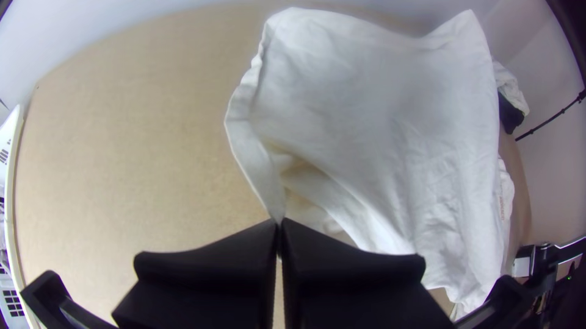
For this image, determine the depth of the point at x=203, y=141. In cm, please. About 18.2cm.
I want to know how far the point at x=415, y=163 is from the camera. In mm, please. About 192mm.
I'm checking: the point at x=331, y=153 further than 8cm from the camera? Yes.
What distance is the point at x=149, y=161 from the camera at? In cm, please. About 16.9cm.
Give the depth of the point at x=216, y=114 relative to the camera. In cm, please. About 19.2cm.
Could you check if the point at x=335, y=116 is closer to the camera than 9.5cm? No.
